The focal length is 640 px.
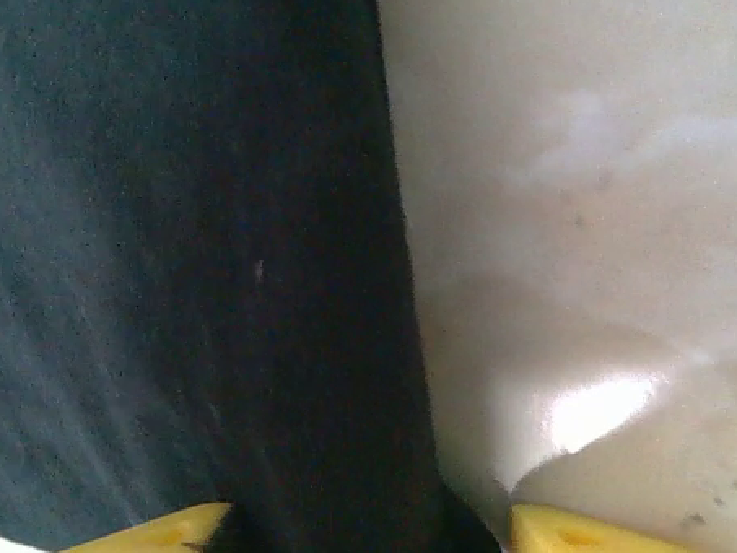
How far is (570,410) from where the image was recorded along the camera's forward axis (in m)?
0.08

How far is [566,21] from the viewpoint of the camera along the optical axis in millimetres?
63

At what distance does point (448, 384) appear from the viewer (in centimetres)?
8.8

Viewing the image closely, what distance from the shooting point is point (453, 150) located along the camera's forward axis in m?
0.07

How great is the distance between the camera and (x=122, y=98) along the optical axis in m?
0.08

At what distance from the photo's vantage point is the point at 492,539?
88 millimetres

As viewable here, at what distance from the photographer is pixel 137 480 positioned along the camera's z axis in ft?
0.36

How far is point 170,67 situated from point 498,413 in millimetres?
60

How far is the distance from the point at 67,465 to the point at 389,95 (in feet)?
0.32

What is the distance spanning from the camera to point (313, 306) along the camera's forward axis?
2.98 inches

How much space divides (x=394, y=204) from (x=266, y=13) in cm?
2.5

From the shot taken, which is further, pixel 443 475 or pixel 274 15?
pixel 443 475

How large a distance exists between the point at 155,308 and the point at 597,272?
6.0 centimetres

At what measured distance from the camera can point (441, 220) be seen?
79 millimetres

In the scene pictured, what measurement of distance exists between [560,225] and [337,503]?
1.72 inches

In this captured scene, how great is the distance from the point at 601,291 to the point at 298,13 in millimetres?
44

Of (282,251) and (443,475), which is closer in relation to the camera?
(282,251)

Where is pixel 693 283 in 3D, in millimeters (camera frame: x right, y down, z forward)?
(33, 1, 65)

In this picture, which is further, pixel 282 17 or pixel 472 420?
pixel 472 420

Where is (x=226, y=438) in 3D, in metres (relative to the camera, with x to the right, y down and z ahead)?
(-0.020, 0.023, 0.089)

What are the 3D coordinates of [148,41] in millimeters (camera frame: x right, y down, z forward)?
(-26, -28, 75)
